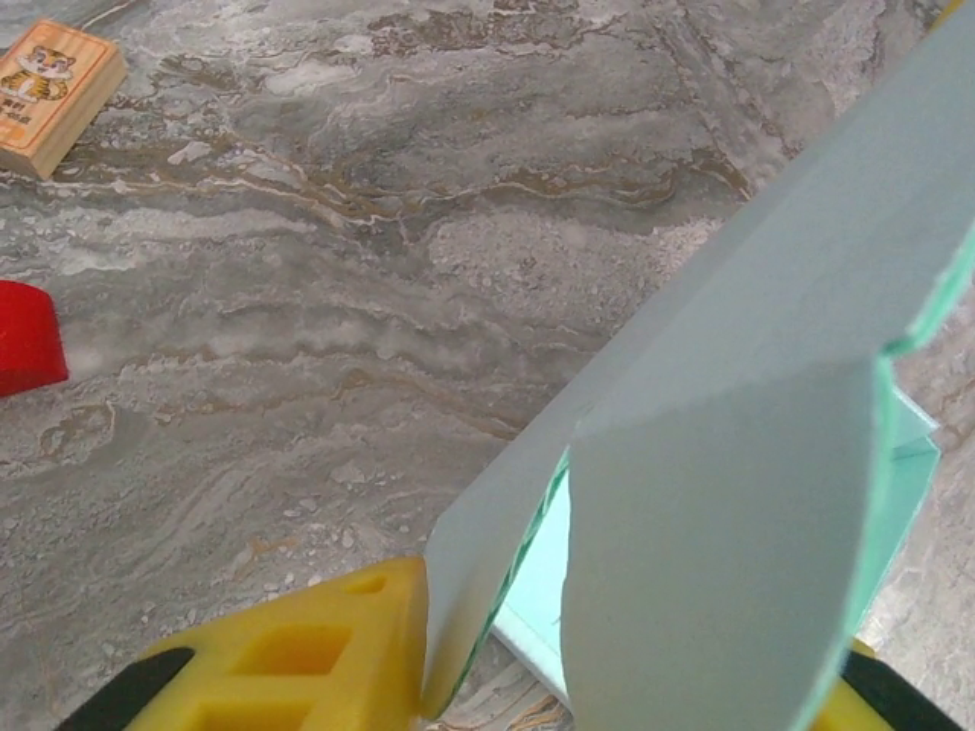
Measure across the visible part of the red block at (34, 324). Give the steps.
Real size: about 3.3 cm
Opposite edges: (34, 287), (34, 389)
Size in pixels = 389 - 287 = 102 px
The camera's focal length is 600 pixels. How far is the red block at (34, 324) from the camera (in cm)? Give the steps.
Depth = focal length * real size / size in pixels = 600 * 3.3 / 102 = 19.4 cm
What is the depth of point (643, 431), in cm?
6.4
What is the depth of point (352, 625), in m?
0.069
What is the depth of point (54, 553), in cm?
17.3
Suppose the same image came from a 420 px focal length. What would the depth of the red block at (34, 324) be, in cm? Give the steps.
Depth = focal length * real size / size in pixels = 420 * 3.3 / 102 = 13.6 cm
